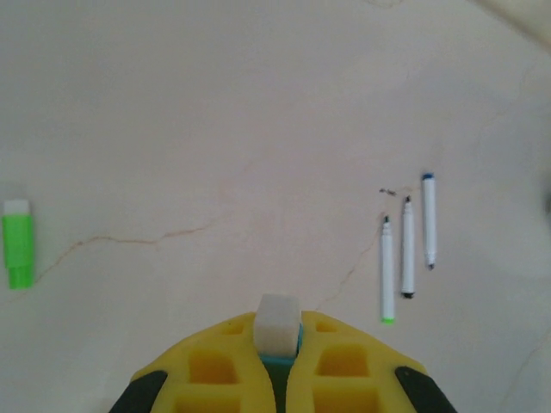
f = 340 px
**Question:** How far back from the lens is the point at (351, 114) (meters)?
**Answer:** approximately 0.279m

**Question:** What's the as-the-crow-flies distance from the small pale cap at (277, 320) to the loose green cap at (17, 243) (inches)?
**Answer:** approximately 5.8in

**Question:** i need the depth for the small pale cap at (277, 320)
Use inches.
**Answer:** approximately 2.8in

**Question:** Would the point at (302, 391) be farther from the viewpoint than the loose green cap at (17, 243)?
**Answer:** no

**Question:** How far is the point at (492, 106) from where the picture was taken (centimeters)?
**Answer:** approximately 38.5cm

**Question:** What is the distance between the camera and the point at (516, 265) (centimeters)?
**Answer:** approximately 38.5cm

